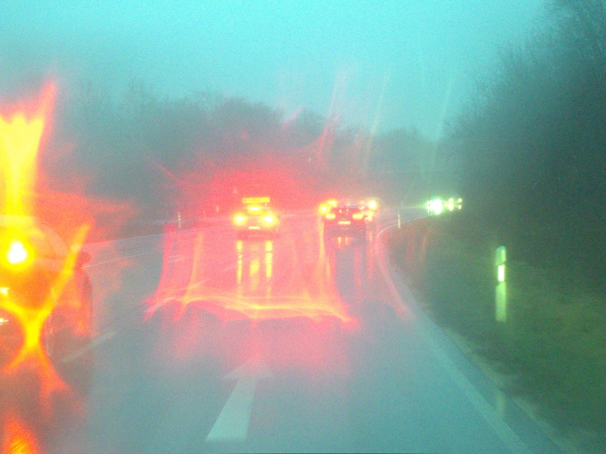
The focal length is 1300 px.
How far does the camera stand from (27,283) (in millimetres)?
11579

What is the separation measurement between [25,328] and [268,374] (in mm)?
2203

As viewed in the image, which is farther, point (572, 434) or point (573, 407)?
point (573, 407)

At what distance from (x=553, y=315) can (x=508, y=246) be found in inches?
46.1

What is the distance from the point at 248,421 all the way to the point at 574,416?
235cm

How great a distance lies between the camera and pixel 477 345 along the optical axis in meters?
14.8

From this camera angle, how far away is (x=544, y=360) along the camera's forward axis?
1305 centimetres

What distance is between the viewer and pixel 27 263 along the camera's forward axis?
11.6 meters

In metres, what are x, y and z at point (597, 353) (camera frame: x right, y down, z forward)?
(3.02, 1.29, 13.26)

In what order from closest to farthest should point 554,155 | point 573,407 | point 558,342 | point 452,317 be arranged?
point 573,407, point 558,342, point 452,317, point 554,155

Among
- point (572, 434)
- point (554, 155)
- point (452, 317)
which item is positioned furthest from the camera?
point (554, 155)

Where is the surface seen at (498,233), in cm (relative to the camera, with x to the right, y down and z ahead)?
(245, 8, 1621)

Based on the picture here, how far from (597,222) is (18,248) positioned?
1008 inches

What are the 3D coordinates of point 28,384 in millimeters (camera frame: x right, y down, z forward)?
(-2394, 1363, 11357)

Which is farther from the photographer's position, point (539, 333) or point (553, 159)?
point (553, 159)

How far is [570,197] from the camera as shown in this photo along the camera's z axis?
40.3 meters

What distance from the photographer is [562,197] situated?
1587 inches

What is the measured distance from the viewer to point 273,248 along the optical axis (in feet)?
191

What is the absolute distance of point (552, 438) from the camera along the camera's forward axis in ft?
29.2

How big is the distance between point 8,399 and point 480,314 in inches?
270

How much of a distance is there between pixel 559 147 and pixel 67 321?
1378 inches

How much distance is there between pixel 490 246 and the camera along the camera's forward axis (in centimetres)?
1627
